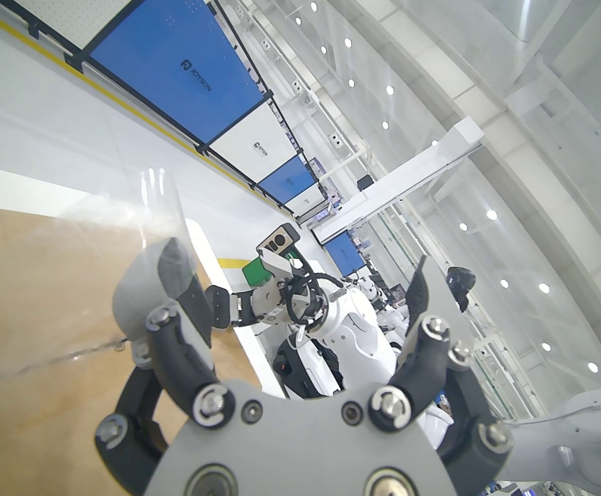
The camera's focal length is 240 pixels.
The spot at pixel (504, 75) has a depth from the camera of three hundred ninety-seven centimetres.
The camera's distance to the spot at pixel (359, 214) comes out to six hundred thirteen centimetres.
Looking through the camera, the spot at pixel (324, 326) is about thirty-four centimetres away.
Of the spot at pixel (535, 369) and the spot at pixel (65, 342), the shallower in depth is the spot at pixel (65, 342).
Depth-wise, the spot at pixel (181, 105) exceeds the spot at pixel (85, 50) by seventy-seven centimetres.
